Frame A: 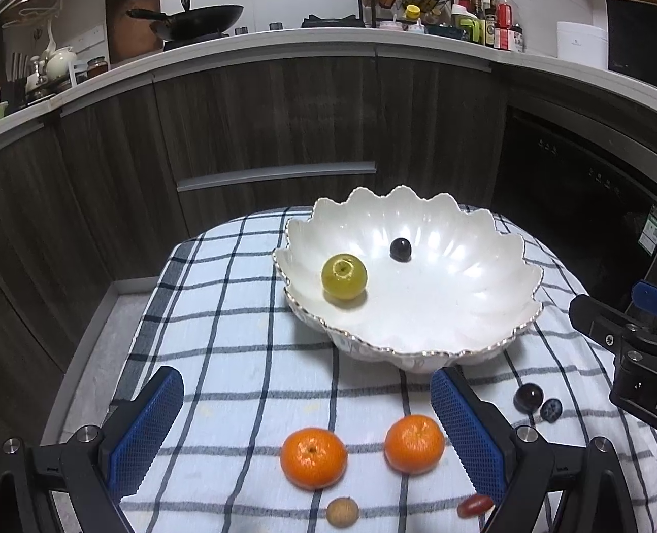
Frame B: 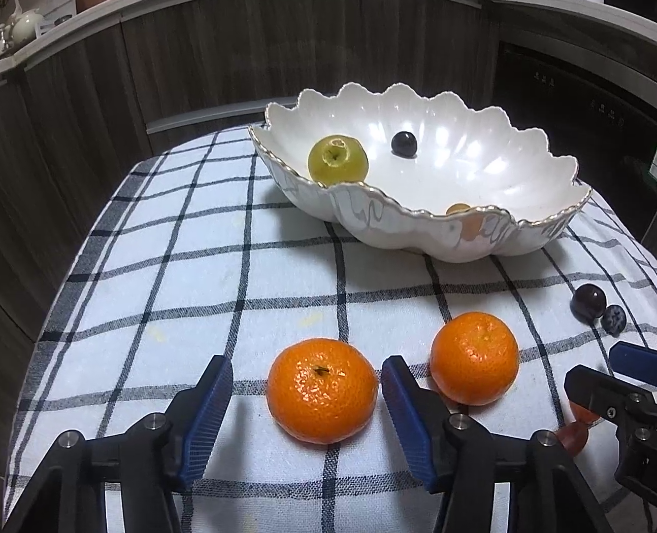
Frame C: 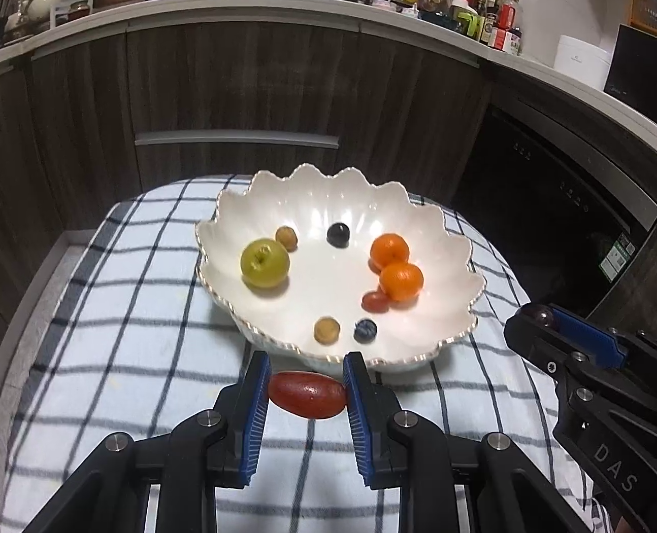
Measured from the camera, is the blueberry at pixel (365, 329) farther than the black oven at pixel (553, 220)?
no
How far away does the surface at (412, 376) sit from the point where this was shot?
10.7 in
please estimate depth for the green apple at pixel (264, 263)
11.2 in
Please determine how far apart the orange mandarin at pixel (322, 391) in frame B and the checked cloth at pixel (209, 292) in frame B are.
4.3 in
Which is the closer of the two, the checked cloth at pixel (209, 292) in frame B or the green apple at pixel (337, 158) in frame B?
the checked cloth
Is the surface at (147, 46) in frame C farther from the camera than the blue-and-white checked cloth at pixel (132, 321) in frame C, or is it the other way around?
the surface at (147, 46) in frame C
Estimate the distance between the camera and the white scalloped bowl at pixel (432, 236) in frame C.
14.4 in
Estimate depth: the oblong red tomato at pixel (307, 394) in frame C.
4.1 in
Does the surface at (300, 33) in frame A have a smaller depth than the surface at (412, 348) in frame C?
no
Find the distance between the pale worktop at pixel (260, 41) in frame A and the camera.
23.8 in
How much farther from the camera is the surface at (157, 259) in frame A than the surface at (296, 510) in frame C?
31.7 in
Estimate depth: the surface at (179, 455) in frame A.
7.7 in
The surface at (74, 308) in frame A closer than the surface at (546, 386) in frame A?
no
